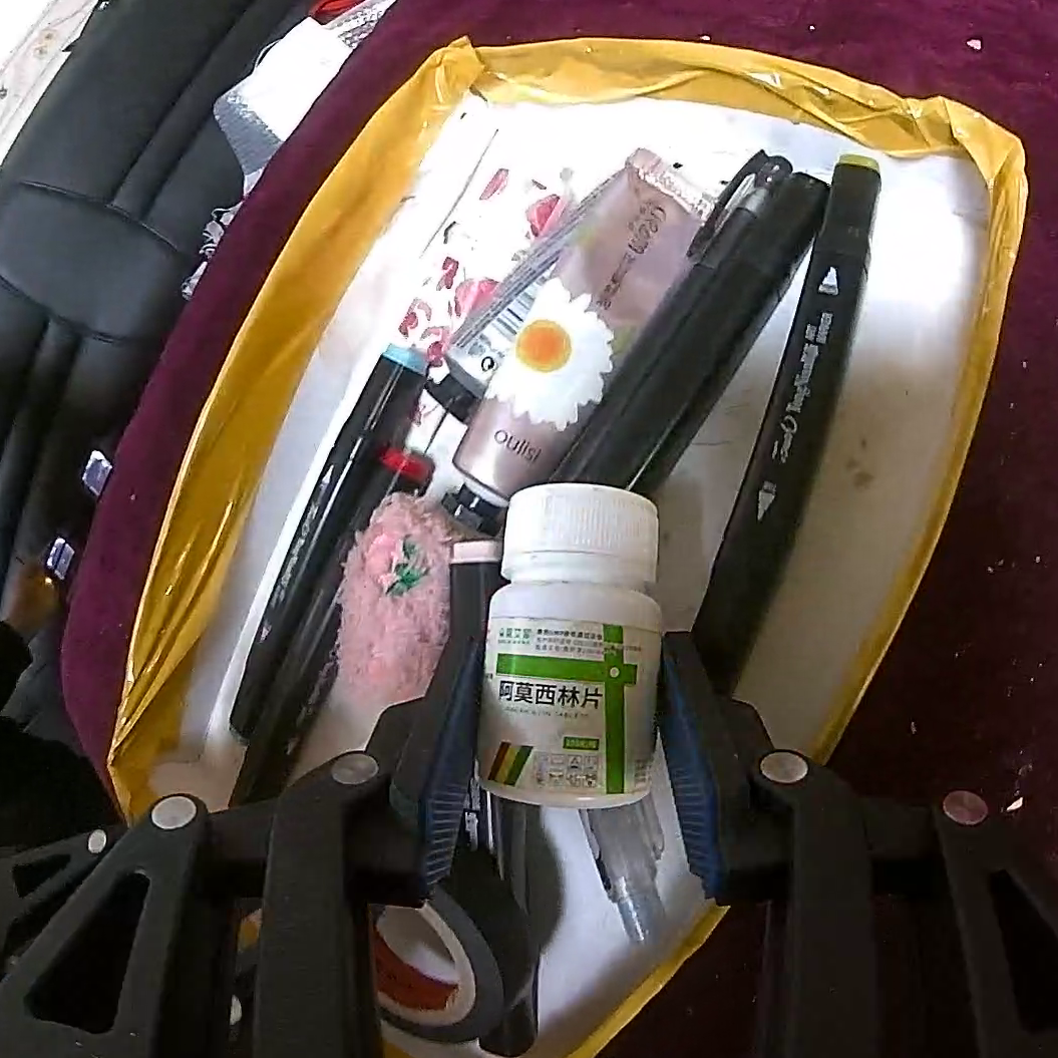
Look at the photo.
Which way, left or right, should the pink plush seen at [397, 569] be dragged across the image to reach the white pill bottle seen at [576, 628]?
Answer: Right
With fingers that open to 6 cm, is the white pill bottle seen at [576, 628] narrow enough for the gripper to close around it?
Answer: Yes
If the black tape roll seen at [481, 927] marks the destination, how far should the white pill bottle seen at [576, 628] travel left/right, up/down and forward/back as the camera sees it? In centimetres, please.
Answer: Left: 2.0 cm, down: 7.0 cm, forward: 0.4 cm
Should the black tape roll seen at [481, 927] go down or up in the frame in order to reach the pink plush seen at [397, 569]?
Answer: Up
